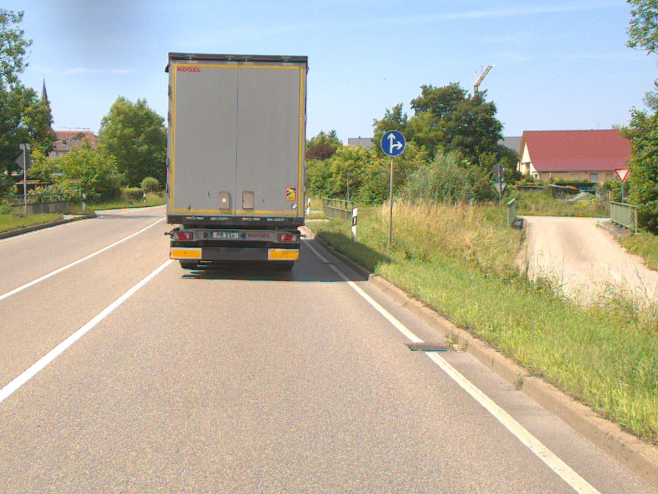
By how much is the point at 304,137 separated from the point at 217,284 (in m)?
2.96

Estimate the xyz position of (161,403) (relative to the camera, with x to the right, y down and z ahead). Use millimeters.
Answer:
(-1240, 1096, 7167)

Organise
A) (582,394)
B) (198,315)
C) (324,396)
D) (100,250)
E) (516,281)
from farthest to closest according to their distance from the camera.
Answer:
(100,250), (516,281), (198,315), (324,396), (582,394)

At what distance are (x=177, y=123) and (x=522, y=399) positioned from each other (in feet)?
35.7

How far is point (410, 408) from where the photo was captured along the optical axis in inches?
285

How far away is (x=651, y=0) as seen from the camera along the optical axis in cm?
2534

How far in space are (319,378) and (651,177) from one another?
32059 millimetres

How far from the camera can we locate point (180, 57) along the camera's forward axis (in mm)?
16964

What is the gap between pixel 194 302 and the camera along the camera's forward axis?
14085 mm

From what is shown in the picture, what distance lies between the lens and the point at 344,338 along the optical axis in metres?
10.8

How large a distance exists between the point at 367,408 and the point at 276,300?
728 centimetres

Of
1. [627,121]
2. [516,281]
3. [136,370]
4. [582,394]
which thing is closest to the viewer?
[582,394]

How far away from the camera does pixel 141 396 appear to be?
7.44 meters

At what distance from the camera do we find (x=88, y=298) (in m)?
14.2

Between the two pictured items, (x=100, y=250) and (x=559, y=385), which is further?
(x=100, y=250)

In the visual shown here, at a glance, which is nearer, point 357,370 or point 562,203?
point 357,370

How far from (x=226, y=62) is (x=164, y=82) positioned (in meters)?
1.16

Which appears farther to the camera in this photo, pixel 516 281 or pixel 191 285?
pixel 191 285

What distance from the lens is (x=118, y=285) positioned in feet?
53.8

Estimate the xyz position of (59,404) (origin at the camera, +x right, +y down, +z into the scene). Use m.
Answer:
(-1.97, 1.10, 7.09)

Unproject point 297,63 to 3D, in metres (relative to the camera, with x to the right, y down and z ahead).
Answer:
(-0.55, -3.12, 17.21)

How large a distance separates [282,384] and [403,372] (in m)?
1.23

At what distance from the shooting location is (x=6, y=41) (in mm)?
55038
